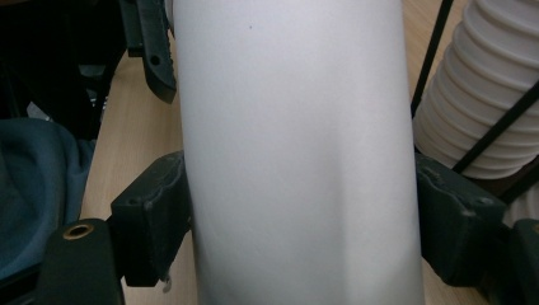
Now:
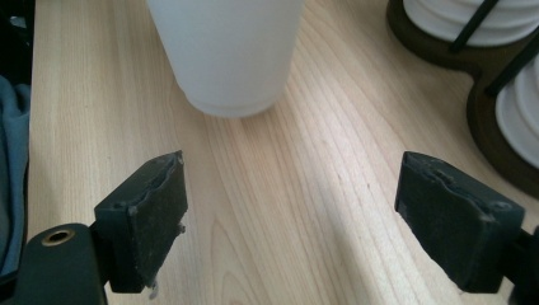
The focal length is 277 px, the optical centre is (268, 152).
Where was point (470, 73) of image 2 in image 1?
hidden
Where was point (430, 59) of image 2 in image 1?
hidden
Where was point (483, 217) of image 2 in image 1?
on the gripper
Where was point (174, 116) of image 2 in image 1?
hidden
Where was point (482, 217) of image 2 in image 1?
on the gripper
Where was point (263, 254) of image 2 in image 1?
out of view
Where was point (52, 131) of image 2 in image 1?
[104, 192]
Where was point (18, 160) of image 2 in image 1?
[72, 215]
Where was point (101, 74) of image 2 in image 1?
[153, 147]
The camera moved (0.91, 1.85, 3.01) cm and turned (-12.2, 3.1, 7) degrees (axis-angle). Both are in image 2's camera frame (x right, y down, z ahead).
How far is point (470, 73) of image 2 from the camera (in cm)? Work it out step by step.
Same point in image 1: hidden, so can't triangulate
Depth by eye ≈ 18.2 cm
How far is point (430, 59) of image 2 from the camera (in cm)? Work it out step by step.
Same point in image 1: hidden, so can't triangulate
Depth by eye ≈ 18.9 cm
